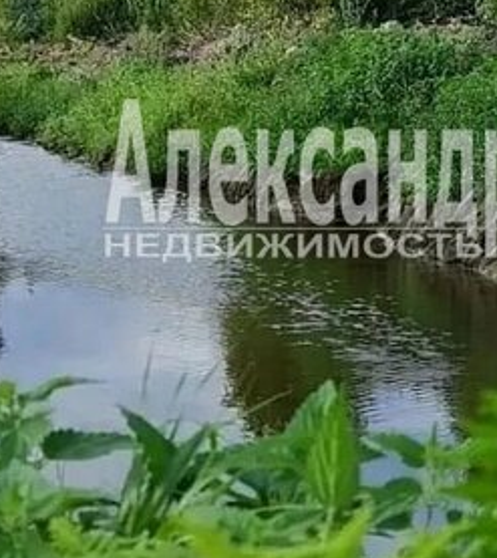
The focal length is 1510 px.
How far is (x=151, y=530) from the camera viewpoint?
4.19 feet

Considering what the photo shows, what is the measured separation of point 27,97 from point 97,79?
3.09 feet

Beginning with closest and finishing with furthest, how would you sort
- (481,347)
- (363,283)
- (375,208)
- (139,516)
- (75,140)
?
(139,516) → (481,347) → (363,283) → (375,208) → (75,140)

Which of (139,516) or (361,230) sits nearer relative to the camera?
(139,516)

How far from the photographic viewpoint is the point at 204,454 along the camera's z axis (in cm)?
148

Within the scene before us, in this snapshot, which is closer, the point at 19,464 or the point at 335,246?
the point at 19,464

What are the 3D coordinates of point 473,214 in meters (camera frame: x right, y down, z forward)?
(1.41, -0.40, 9.33)

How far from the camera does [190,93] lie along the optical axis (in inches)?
545

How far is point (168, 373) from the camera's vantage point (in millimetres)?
6547

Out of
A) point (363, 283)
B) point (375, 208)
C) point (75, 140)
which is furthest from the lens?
point (75, 140)

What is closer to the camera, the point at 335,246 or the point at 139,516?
the point at 139,516

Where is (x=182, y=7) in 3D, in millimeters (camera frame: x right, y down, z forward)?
(-1086, -4455, 24703)

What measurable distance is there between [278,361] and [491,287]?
211 cm

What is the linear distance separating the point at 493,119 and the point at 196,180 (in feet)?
11.2

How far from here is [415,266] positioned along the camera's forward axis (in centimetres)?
910

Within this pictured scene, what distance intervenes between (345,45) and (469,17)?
4.75 m

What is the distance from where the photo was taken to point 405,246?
9557 mm

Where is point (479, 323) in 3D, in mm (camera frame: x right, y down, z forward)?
(1182, 226, 7651)

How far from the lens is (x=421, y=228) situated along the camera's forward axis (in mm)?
9684

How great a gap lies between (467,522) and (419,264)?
8.54 m

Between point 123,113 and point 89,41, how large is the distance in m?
9.88

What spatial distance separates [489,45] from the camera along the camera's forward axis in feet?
37.7

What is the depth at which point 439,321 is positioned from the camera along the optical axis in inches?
301
